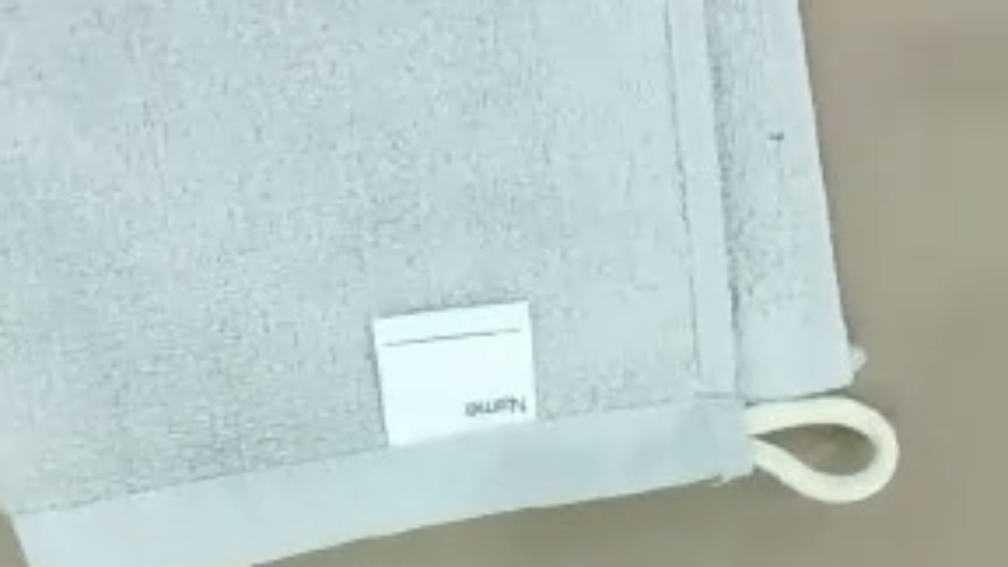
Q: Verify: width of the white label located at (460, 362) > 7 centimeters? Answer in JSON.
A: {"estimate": false}
